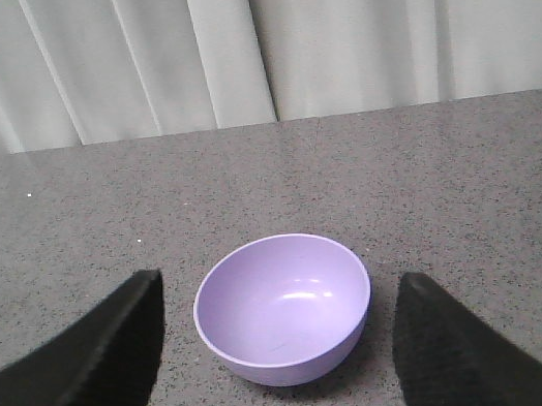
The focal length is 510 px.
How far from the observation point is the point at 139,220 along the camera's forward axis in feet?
2.040

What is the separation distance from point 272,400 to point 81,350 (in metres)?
0.324

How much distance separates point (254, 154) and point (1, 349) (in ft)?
1.214

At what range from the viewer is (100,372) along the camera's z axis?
8.2 centimetres

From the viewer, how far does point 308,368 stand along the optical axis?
1.120 ft

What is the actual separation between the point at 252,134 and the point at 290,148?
8.0 centimetres

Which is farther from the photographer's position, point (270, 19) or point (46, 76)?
point (46, 76)

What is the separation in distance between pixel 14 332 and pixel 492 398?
0.522 metres

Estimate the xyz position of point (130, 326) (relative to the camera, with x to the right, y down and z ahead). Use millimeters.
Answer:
(-25, 22, 95)

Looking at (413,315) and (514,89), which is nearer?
(413,315)

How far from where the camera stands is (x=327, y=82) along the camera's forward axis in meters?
0.741

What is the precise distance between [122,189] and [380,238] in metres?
0.365

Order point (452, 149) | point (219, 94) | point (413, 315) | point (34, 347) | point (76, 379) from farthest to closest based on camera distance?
1. point (219, 94)
2. point (452, 149)
3. point (34, 347)
4. point (413, 315)
5. point (76, 379)

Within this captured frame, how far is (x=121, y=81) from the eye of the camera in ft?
2.562

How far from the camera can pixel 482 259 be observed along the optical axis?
0.454 meters

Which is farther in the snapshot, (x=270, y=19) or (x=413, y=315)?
(x=270, y=19)

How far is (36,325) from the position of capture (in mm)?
506

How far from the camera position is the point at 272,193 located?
61.0cm

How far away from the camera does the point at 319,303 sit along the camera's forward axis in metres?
0.427

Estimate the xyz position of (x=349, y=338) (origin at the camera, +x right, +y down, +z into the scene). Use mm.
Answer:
(52, 90, 345)

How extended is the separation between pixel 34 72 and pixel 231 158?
13.52 inches

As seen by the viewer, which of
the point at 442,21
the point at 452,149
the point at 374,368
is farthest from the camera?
the point at 442,21

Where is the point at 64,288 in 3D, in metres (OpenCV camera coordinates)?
(-0.213, 0.089, 0.544)
